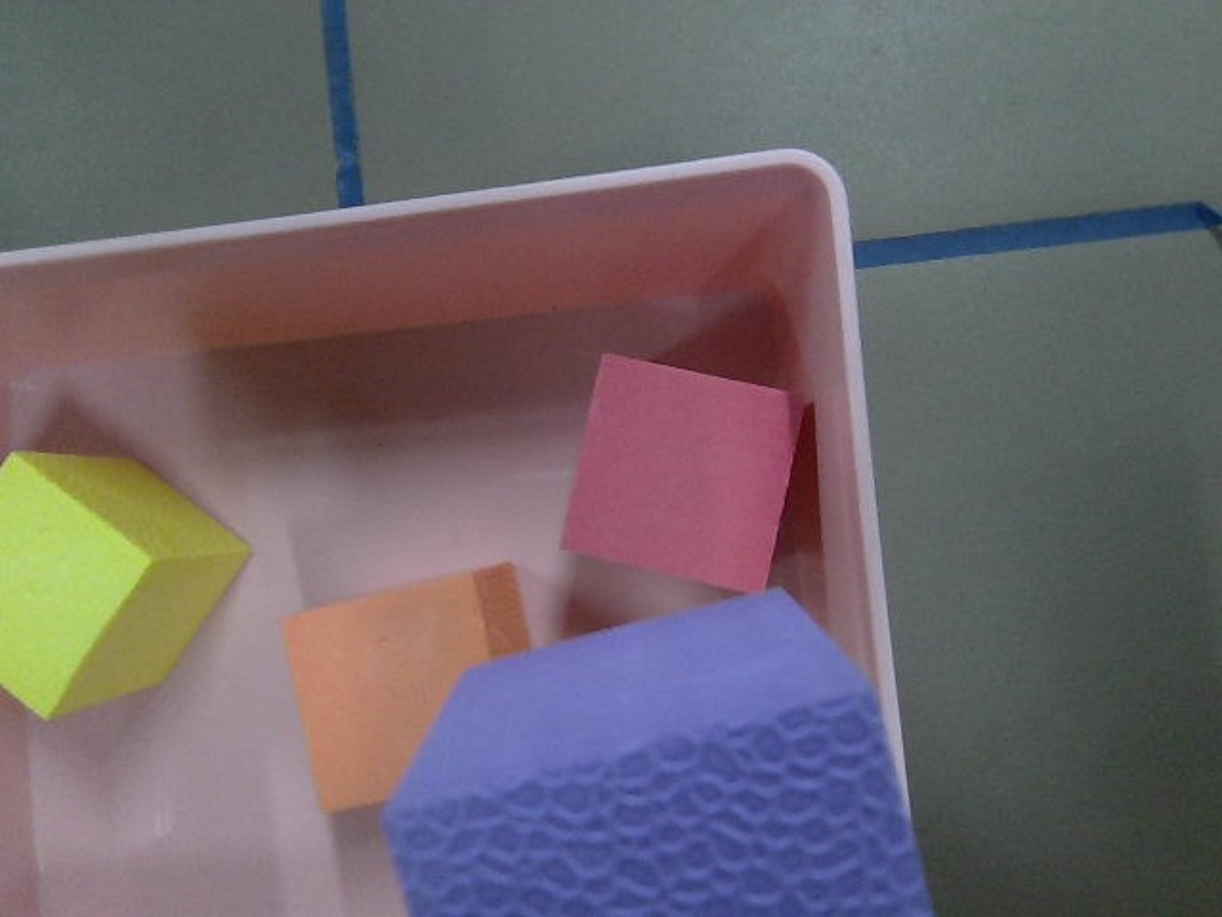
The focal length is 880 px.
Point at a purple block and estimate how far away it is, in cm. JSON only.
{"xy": [690, 763], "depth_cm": 9.8}
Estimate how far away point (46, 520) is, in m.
0.284
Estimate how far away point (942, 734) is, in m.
0.311
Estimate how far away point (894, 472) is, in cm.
31.7
